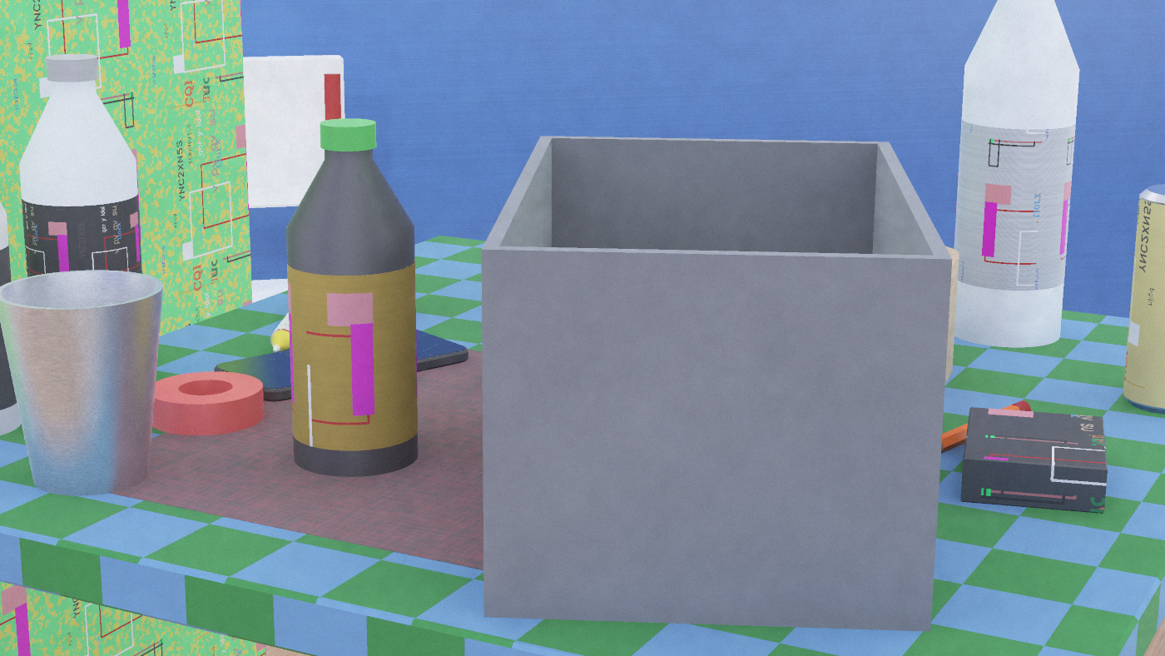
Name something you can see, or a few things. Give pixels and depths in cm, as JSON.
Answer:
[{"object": "bottle", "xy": [352, 314], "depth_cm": 103.0}]

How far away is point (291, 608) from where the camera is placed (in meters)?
0.898

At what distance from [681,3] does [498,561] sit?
3.032 metres

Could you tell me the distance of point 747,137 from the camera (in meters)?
3.899

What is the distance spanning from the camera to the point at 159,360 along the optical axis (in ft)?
4.175

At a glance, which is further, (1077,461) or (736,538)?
(1077,461)

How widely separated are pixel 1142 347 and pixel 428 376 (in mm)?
444

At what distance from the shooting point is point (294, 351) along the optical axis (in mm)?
1053

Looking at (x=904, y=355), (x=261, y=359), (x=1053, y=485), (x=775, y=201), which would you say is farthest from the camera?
(x=261, y=359)

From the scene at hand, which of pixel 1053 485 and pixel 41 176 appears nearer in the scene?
pixel 1053 485

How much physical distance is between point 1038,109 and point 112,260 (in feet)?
1.982

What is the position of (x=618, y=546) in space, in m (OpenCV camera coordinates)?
(0.016, 0.097, 0.859)

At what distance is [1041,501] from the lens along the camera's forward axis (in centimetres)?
101.2

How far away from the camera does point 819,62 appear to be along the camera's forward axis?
3895 mm

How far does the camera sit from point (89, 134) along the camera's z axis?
1144mm

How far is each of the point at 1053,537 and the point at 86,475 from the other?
1.646ft

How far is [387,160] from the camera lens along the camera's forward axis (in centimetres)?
373.4

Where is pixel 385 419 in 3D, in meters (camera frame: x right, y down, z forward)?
(-0.107, 0.050, 1.051)
